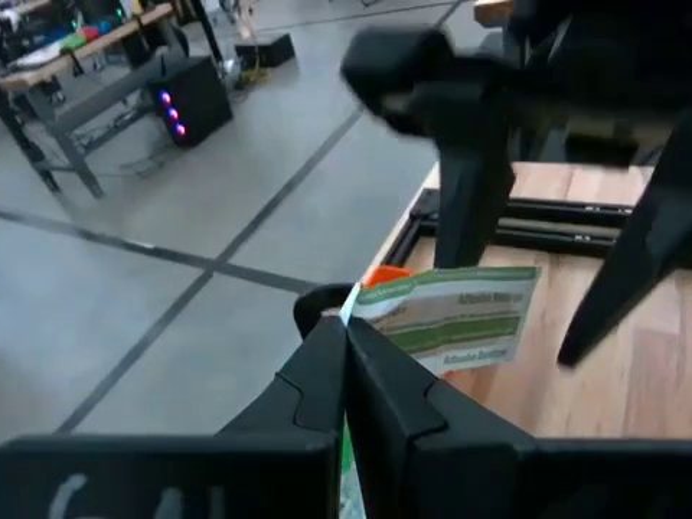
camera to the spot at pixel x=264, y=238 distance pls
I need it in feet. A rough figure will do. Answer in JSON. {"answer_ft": 7}
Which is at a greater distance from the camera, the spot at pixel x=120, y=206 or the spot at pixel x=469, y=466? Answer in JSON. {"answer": "spot at pixel x=120, y=206"}
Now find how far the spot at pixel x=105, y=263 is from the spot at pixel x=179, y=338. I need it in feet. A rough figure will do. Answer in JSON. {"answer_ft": 3}
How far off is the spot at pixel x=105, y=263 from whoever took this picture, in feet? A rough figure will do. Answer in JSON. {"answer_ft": 8}
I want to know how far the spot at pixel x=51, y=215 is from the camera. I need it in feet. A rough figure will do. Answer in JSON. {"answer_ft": 10}
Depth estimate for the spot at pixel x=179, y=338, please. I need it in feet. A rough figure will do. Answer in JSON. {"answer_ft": 6}
